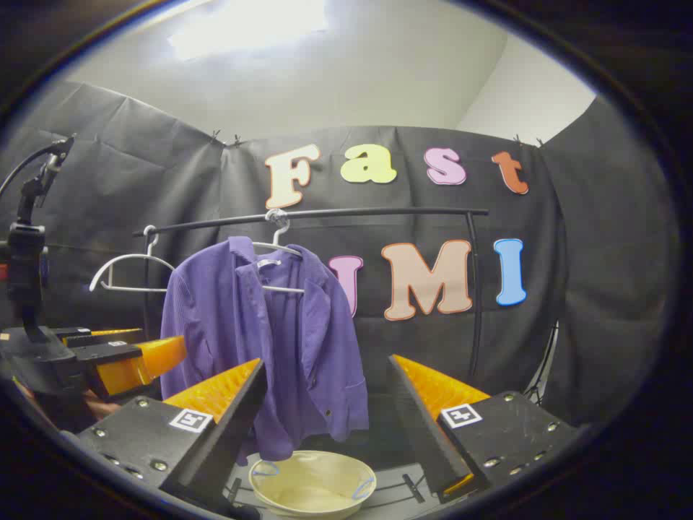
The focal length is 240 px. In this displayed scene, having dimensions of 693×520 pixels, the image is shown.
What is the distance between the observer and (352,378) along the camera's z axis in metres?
0.50

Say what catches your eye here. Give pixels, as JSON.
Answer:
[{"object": "hamper", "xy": [311, 482]}]

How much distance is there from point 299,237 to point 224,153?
0.73 meters

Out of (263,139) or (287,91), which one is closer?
(263,139)

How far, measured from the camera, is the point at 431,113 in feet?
5.24

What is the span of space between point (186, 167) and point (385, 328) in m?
1.10

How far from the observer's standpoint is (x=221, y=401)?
0.259 ft

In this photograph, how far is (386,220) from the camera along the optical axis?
2.807ft

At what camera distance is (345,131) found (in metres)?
0.99

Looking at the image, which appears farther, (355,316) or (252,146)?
(252,146)

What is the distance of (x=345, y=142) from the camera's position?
0.97m

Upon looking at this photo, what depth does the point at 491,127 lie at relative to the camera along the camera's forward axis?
1.17m

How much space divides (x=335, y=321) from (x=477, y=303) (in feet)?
1.11

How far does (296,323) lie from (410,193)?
0.72m

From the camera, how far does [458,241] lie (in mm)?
815

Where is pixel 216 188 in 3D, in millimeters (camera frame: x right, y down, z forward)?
(-591, -382, 907)

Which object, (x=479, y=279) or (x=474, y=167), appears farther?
(x=474, y=167)

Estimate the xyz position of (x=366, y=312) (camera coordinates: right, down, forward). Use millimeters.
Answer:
(75, 215, 821)
